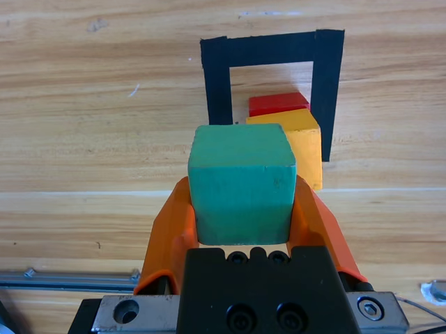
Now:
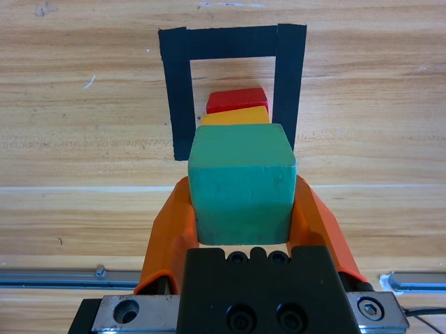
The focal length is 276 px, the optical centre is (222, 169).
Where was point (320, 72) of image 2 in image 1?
[357, 75]
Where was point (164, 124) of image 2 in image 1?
hidden
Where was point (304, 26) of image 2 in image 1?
[342, 31]
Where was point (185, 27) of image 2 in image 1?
[225, 36]
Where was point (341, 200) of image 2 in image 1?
[378, 204]
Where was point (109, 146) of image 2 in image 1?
[149, 152]
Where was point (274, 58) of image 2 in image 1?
[311, 62]
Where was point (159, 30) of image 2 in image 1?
[201, 40]
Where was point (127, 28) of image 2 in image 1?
[171, 39]
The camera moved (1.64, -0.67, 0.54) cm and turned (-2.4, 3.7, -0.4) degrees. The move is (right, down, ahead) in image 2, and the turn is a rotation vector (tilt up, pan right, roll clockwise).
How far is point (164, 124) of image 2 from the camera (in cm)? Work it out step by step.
Same point in image 1: hidden, so can't triangulate
Depth by eye: about 22.5 cm
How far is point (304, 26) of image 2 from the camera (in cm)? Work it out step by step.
Same point in image 1: (342, 31)
Lens distortion: small
With the camera's turn undone = (342, 31) rotated by (2.4, -3.7, 0.4) degrees = (325, 21)
Parallax in x = 325 - 304 = 21 px
Pixels from centre = 325 - 222 = 103 px
Depth = (focal length * move right - pixels from centre * move ahead) / parallax = (276 * 1.64 - 103 * 0.54) / 21 = (452.64 - 55.62) / 21 = 397.02 / 21 = 18.9 cm
